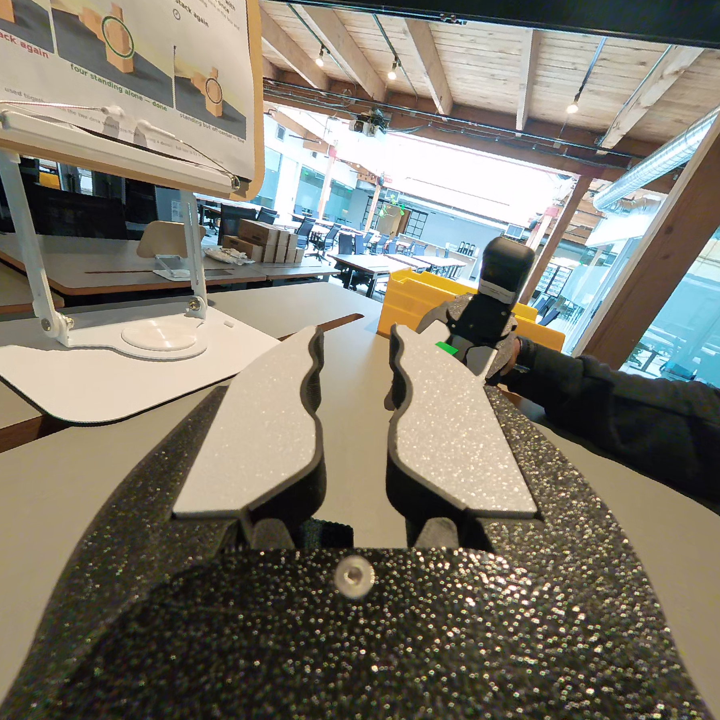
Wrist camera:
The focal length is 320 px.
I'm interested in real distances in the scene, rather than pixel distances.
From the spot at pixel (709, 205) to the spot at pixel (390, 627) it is 2.00 m.
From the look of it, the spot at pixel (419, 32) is 3.58 m from the camera.
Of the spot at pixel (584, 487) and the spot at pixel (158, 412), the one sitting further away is the spot at pixel (158, 412).
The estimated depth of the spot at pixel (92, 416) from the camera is 0.21 m.
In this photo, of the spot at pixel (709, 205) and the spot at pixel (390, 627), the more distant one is the spot at pixel (709, 205).
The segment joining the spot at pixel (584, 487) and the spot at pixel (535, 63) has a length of 5.39 m.
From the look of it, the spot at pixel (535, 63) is 3.72 m from the camera.
